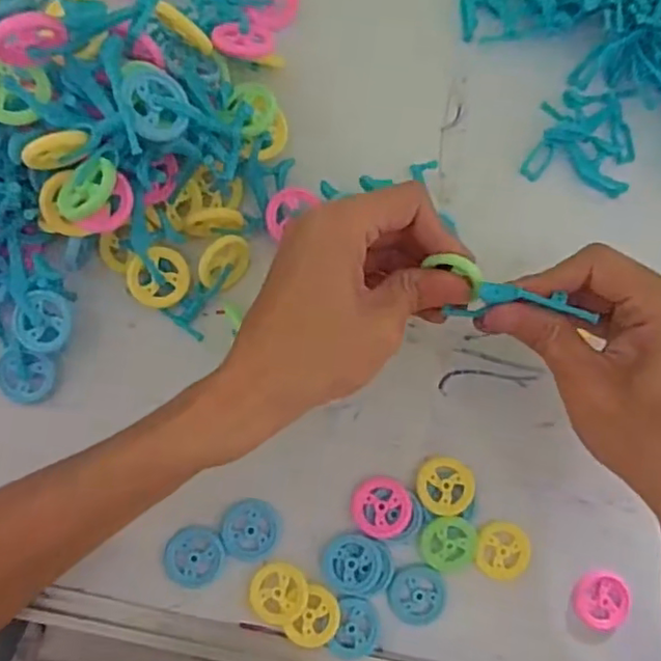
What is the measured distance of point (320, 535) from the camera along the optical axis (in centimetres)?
31.7

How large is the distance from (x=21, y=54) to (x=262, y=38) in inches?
4.32

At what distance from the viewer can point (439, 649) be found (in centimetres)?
31.8

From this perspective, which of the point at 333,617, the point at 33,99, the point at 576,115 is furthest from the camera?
the point at 576,115

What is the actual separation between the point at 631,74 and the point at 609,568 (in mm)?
270

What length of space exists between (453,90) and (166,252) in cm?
18.4

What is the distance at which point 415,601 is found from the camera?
31.8 centimetres

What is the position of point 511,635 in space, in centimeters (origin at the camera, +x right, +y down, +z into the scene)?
(9.4, 16.0, 32.0)

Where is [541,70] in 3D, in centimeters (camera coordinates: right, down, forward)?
(11.9, -14.5, 36.7)

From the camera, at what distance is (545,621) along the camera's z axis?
1.065 feet

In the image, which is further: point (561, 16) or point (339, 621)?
point (561, 16)

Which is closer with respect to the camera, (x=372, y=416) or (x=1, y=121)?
(x=1, y=121)

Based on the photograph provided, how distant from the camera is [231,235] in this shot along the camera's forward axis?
31.6 cm

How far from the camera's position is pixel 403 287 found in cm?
27.7

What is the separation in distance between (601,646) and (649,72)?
1.016ft

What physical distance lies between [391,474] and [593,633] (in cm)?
13.7

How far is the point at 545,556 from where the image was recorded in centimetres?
32.9

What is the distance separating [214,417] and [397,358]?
0.408 ft

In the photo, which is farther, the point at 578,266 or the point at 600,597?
the point at 600,597

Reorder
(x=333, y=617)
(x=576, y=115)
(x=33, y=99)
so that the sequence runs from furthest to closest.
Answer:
(x=576, y=115) → (x=333, y=617) → (x=33, y=99)

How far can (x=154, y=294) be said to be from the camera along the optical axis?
1.028 ft

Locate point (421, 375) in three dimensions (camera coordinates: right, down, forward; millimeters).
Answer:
(49, 26, 338)

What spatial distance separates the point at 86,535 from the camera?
25.9 cm
